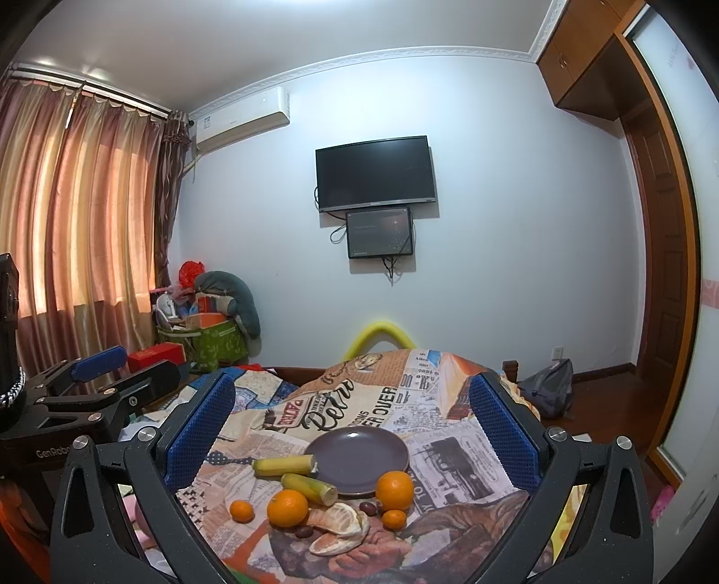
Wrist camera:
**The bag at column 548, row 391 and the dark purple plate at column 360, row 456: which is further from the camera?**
bag

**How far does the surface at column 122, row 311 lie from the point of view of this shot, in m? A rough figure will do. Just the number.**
1.4

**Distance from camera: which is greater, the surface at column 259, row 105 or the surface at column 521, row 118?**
surface at column 259, row 105

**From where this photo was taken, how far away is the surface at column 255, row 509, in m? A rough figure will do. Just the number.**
0.3

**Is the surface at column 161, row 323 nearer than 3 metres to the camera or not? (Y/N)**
Y.

